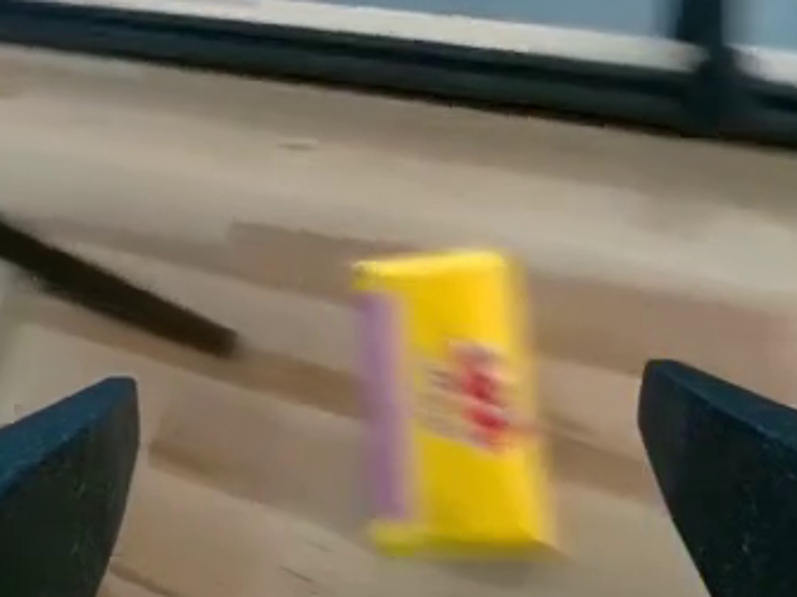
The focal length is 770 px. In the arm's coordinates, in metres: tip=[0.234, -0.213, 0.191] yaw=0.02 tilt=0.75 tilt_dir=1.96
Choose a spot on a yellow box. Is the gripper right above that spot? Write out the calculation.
Yellow box: at (455, 405)
Where the gripper would land: (466, 446)
Offset right in the image ≈ -0.002 m
Offset up in the image ≈ 0.010 m
Image right, in the arm's axes = (cos(yaw), sin(yaw)) = (cos(0.02), sin(0.02)) = (1.000, 0.020)
Image up, in the arm's axes = (-sin(yaw), cos(yaw)) = (-0.020, 1.000)
Move = offset right × image right + offset up × image up = -0.002 × (1.000, 0.020) + 0.010 × (-0.020, 1.000) = (-0.002, 0.010) m
New position = tip + move = (0.234, -0.213) + (-0.002, 0.010) = (0.232, -0.203) m
Distance to move = √((-0.002)² + 0.010²) = 0.010 m
Lined up (within 0.02 m)? 0.010 < 0.02, so yes
